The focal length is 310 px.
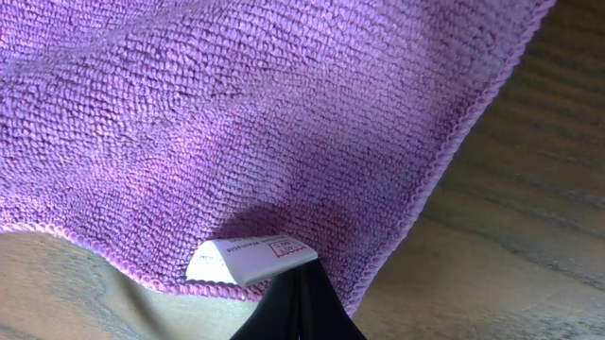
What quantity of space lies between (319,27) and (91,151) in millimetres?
74

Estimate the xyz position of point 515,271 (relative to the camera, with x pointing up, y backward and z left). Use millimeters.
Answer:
(-32, -94, -67)

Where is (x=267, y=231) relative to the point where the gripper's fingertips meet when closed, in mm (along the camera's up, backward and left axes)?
(15, -1, 10)

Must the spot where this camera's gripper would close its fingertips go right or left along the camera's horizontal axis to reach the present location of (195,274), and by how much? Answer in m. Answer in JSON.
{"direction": "left", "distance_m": 0.034}

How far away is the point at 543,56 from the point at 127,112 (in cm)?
11.2

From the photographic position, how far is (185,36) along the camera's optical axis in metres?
0.079

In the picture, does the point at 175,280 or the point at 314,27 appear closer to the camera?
the point at 314,27

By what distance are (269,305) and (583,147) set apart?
94mm

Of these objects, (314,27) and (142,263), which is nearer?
(314,27)

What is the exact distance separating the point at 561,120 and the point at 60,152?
14.2 cm

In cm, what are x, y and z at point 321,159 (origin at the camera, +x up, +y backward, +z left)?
(0.3, -8.9, -0.6)

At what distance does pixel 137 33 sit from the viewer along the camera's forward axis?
81mm

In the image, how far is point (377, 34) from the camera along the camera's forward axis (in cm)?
7.7

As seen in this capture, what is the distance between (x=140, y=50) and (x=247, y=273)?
0.216 ft

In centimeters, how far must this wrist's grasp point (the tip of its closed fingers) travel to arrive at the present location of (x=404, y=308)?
3.6

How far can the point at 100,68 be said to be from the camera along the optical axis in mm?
82

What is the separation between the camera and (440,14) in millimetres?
74

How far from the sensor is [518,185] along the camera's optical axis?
0.288ft

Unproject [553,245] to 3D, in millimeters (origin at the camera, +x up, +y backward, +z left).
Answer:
(-23, -92, -77)

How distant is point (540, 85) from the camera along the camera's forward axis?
0.081 m

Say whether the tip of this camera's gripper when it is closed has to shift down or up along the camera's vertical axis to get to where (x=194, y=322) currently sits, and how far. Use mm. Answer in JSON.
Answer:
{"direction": "down", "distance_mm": 19}

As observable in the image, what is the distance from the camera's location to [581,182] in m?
0.087

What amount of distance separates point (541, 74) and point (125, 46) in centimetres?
11.1

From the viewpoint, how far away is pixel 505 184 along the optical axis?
3.47 inches
